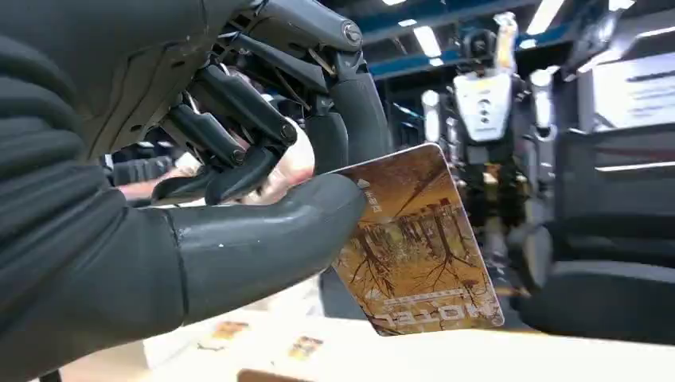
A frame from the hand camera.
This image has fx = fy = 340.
Depth comparison of pixel column 101, row 357 and pixel column 456, row 106: the farther is pixel column 456, row 106.
The distance separating pixel column 456, row 106 and pixel column 101, row 357 is roughly seven feet.
